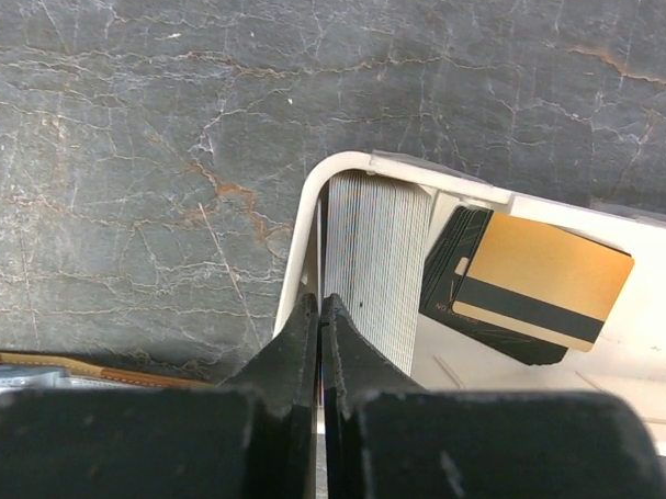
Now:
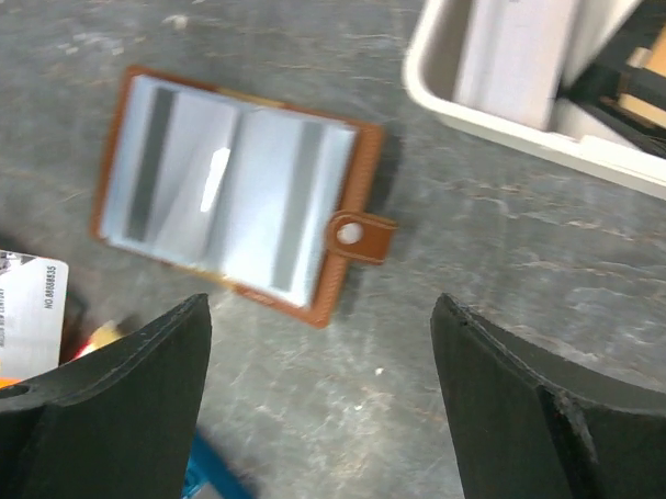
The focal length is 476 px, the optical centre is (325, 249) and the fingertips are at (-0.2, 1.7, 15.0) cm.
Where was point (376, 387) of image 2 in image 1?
out of view
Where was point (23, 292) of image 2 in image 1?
out of view
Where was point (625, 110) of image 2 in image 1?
[456, 313]
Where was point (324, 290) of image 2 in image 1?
out of view
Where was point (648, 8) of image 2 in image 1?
[466, 217]
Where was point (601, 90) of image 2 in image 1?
[437, 298]
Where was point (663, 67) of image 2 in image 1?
[483, 274]
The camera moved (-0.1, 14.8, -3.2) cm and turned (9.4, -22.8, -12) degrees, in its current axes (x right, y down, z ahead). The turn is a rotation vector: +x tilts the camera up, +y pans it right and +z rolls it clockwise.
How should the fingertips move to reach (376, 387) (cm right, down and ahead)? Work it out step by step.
Match in image 1: out of view, so can't triangulate
Estimated depth ≈ 25.5 cm
Right of the camera = (x − centre x) × depth / focal length = (376 − 325) × 25.5 / 476 = 2.7 cm
Down from the camera = (y − centre y) × depth / focal length = (387 − 249) × 25.5 / 476 = 7.4 cm
Offset = (right, down, depth) − fingertips = (2.7, 7.4, 25.5) − (-0.2, 1.7, 15.0) = (2.9, 5.7, 10.5) cm
Would the fingertips close on that exact spot? no
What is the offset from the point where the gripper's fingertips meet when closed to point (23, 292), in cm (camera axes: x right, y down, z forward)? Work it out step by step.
Match in image 1: out of view, so can't triangulate
Estimated depth ≈ 17.8 cm
Right of the camera = (x − centre x) × depth / focal length = (23 − 325) × 17.8 / 476 = -11.3 cm
Down from the camera = (y − centre y) × depth / focal length = (292 − 249) × 17.8 / 476 = 1.6 cm
Offset = (right, down, depth) − fingertips = (-11.3, 1.6, 17.8) − (-0.2, 1.7, 15.0) = (-11.1, -0.1, 2.8) cm
Would the fingertips close on that exact spot? no
